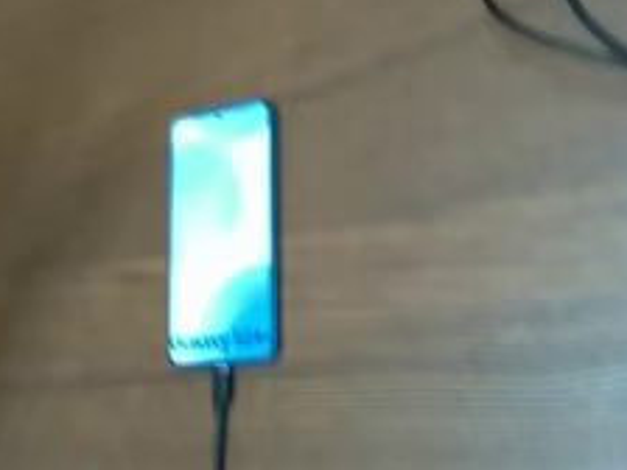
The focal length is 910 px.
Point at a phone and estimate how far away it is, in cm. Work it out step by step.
Location: (225, 138)
Endpoints: (223, 107), (223, 362)
Apparent span = 362 − 107 = 255 px
Physical span ≈ 15.9 cm
Distance = focal length × physical span / apparent span = 910 × 15.9 / 255 = 56.7 cm
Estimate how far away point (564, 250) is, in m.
0.458
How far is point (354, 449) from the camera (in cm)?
49.2
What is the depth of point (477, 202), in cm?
48.5
